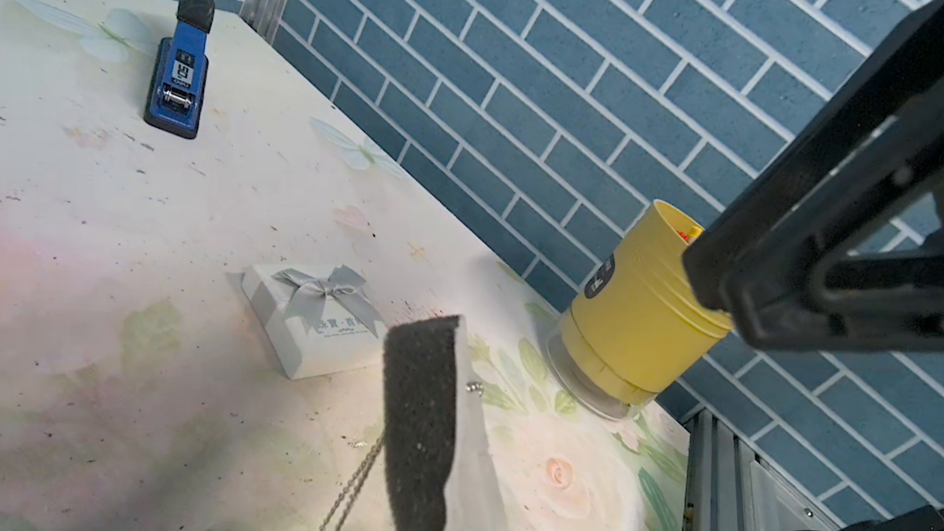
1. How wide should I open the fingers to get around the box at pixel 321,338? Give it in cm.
6.7 centimeters
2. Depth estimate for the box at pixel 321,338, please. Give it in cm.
30.1 centimeters
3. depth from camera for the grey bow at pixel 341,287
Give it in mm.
338 millimeters
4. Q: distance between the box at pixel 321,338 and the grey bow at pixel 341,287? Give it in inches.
1.8 inches
